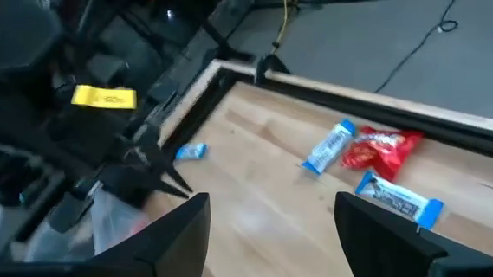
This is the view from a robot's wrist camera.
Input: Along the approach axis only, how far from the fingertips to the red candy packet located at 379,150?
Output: About 9 inches.
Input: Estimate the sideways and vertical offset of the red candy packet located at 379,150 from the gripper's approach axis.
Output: Move the gripper 6 inches to the right and 2 inches down.
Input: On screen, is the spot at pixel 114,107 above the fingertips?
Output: Yes.
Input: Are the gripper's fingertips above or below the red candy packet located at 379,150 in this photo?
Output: The gripper's fingertips appear below the red candy packet located at 379,150 in the photo.
